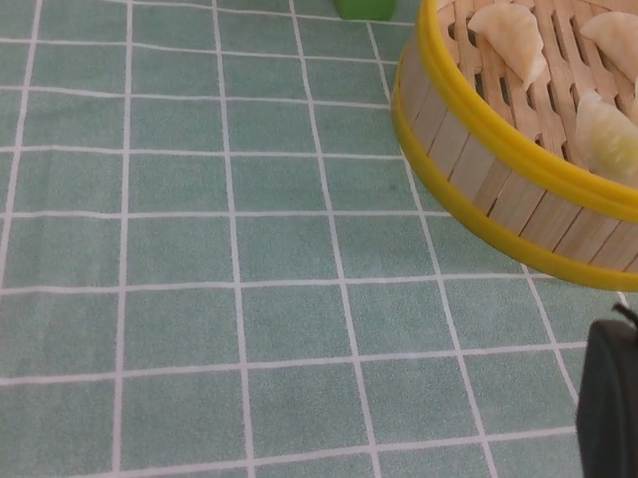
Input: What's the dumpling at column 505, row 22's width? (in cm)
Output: Roughly 2.8 centimeters.
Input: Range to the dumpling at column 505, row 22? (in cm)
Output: Roughly 43.6 centimeters.
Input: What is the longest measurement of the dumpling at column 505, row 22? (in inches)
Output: Roughly 2.0 inches.
